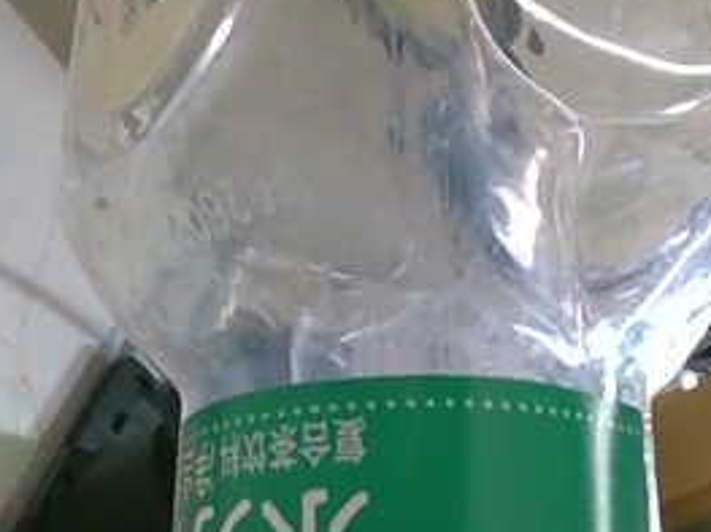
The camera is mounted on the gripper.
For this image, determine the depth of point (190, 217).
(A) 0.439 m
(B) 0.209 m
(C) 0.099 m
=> C
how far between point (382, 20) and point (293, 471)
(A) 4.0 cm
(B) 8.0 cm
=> A
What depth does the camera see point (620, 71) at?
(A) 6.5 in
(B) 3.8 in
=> B
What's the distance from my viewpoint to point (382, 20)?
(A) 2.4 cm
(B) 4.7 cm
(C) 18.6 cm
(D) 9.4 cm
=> D
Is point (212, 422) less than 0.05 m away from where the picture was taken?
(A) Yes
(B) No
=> B
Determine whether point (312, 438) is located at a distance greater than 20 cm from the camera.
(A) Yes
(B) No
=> B
